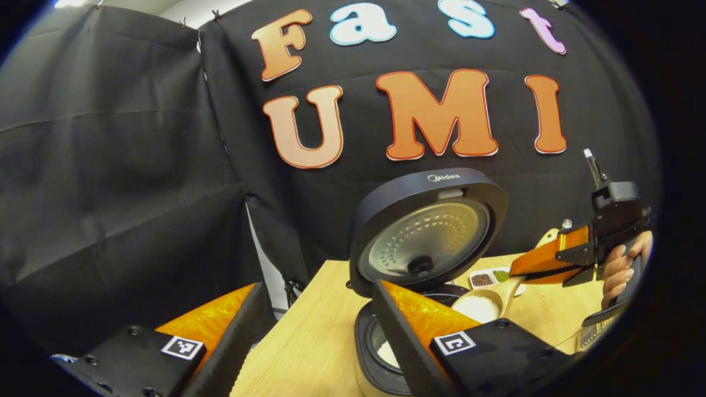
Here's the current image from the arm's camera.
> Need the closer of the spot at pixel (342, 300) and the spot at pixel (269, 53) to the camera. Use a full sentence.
The spot at pixel (342, 300) and the spot at pixel (269, 53) differ in depth, and the closer of them is the spot at pixel (342, 300).
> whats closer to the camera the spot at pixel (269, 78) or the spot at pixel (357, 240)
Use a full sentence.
Of the spot at pixel (269, 78) and the spot at pixel (357, 240), the shallower in depth is the spot at pixel (357, 240).
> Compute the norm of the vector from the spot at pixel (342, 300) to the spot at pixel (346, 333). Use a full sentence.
As the crow flies, the spot at pixel (342, 300) to the spot at pixel (346, 333) is 0.136 m.
